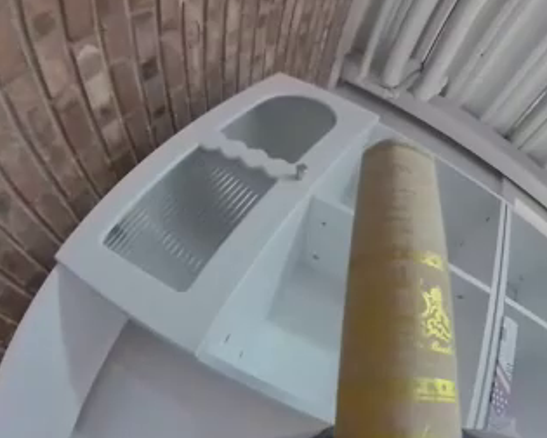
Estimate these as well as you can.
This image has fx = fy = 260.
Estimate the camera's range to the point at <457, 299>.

~0.421 meters

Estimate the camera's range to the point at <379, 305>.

~0.089 meters

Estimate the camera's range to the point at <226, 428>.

~0.493 meters

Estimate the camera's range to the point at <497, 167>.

~1.140 meters

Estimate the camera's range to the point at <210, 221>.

~0.481 meters

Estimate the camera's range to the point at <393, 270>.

~0.095 meters

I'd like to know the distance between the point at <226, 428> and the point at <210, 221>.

~0.438 meters

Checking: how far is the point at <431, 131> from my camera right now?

~1.332 meters

